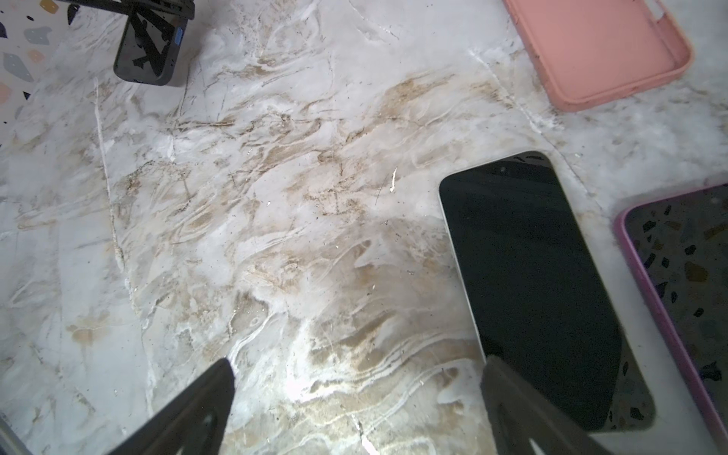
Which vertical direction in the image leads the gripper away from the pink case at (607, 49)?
Down.
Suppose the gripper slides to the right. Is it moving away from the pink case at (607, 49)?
No.
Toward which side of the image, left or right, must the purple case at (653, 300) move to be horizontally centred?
Left.
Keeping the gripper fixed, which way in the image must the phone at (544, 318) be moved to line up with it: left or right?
Left.
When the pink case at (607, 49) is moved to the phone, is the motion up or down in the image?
Down.
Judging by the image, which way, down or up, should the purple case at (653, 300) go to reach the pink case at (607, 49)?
Up.
